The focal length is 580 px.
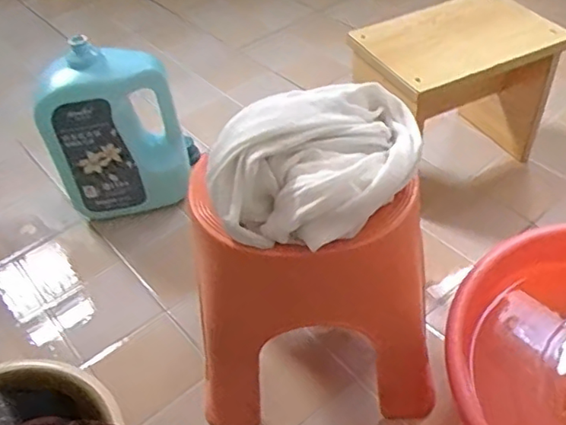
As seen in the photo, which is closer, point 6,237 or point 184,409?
point 184,409

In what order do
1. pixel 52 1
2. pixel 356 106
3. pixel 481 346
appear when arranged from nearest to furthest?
pixel 356 106
pixel 481 346
pixel 52 1

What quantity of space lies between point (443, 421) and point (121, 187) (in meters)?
0.678

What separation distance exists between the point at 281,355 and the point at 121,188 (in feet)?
1.451

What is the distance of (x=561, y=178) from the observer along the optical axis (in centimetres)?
117.5

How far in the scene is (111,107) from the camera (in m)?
0.987

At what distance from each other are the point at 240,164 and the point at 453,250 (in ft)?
1.885

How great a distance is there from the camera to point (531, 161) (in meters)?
1.195

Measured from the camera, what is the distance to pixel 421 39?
1.036 meters

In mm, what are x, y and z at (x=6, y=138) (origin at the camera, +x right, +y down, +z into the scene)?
(-615, -165, 1290)

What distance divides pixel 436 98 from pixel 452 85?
0.033 meters

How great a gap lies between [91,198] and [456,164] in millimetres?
713

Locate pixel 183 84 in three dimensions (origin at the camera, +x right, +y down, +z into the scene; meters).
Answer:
(-0.248, -0.318, 1.449)

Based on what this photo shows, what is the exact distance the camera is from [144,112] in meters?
1.020

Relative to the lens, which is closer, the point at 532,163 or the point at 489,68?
the point at 489,68

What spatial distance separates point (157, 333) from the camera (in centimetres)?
93.8

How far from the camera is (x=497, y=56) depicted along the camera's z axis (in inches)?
38.35

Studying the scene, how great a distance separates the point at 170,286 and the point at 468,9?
31.00 inches

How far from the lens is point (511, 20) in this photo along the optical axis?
3.399ft

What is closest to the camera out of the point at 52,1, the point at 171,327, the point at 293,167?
the point at 293,167

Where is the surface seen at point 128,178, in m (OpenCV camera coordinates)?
(-0.284, -0.062, 1.064)

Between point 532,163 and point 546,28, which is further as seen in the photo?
point 532,163

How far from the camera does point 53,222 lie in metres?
1.139
